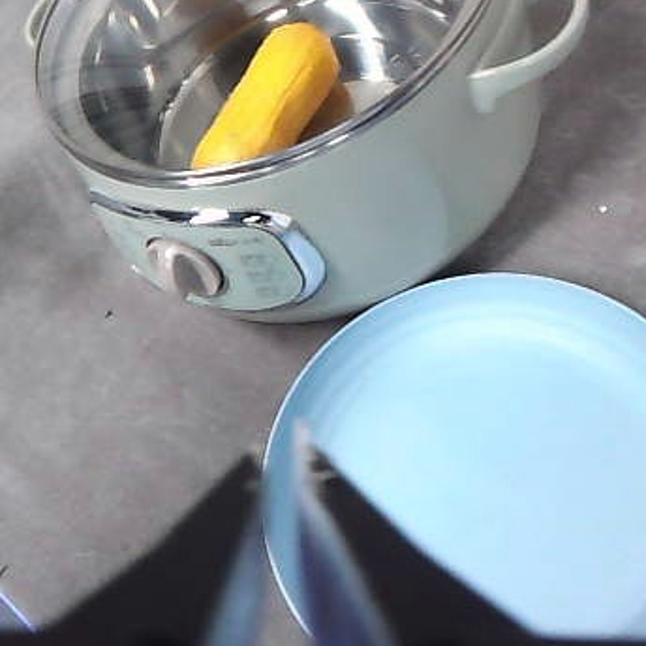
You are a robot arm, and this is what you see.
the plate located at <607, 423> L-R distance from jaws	14.2 cm to the right
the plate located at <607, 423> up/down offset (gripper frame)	11.1 cm down
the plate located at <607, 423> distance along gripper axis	21.4 cm
